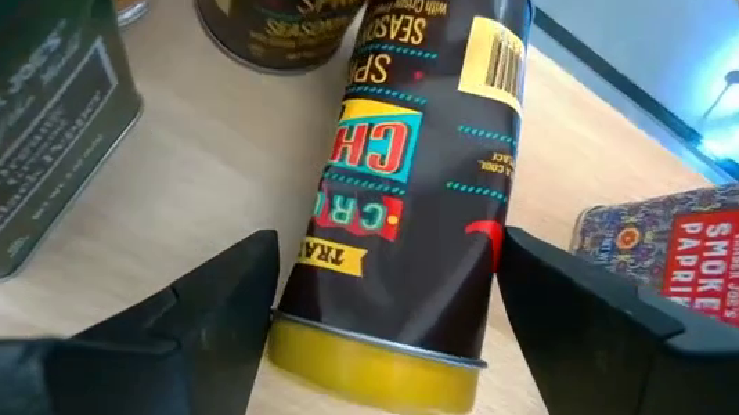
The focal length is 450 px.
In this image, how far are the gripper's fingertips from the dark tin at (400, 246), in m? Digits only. 0.018
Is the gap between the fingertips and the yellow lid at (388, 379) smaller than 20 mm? no
